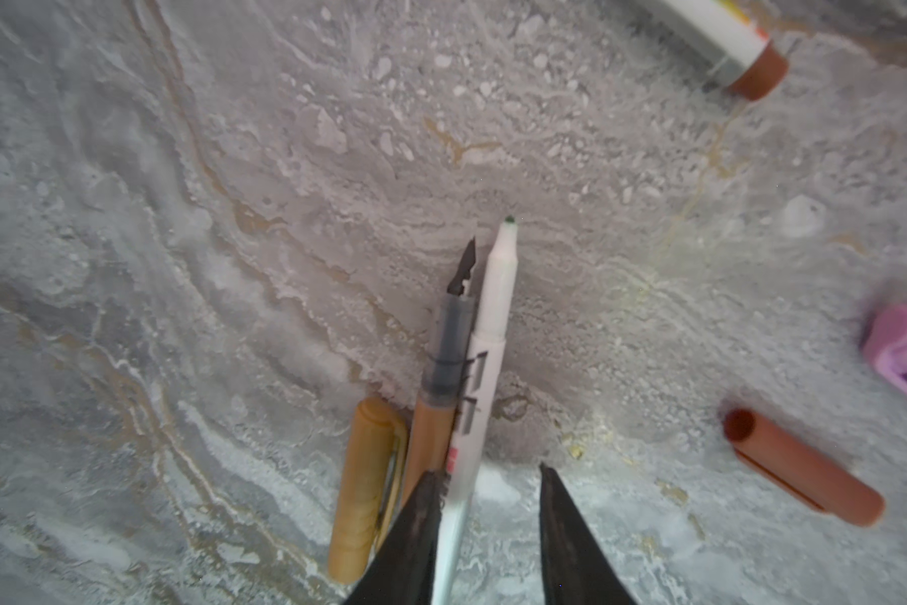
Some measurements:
<question>Sorting the brown cap at (767, 70) and the white pen at (485, 351) by pixel x in ascending order, which comes first, the white pen at (485, 351) or the brown cap at (767, 70)?</question>
<answer>The white pen.</answer>
<question>Would a person facing the camera see the white pen at (485, 351) to the right of the brown cap at (767, 70)?</question>
<answer>Yes.</answer>
<question>When handing tools across in bottom-to-top image order, which of the white pen at (485, 351) or the brown cap at (767, 70) passes over first?</question>
<answer>The white pen.</answer>
